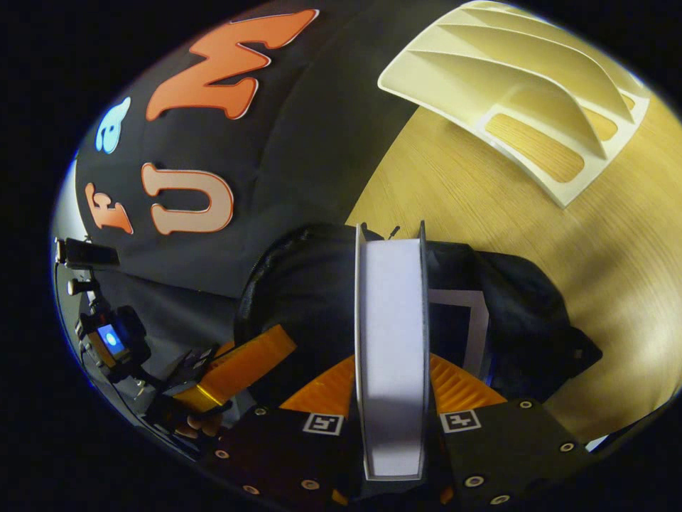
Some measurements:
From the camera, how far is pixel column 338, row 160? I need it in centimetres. 55 centimeters.
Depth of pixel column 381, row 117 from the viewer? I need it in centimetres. 45 centimeters.
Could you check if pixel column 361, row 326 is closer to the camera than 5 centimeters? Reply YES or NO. NO.
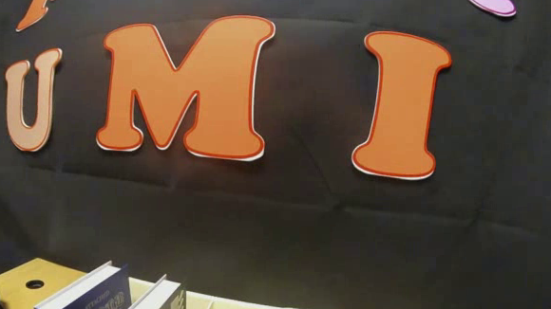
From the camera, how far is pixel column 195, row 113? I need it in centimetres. 54 centimeters.
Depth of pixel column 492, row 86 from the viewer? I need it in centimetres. 48 centimeters.
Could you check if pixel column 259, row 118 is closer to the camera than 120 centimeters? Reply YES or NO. YES.
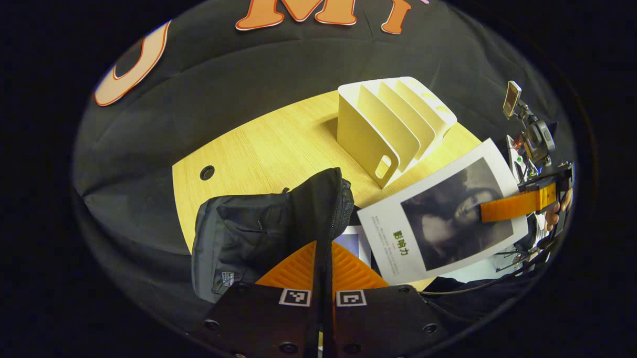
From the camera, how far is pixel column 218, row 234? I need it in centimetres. 28 centimeters.
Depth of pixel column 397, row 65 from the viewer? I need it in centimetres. 59 centimeters.
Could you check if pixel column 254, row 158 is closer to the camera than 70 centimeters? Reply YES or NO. YES.
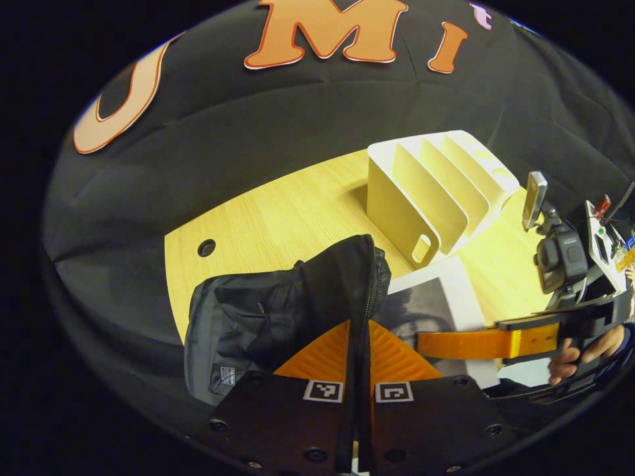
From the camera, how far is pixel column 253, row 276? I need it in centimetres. 36 centimeters.
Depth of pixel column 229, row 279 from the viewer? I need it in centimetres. 36 centimeters.
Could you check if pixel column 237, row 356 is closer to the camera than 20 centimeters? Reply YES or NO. NO.
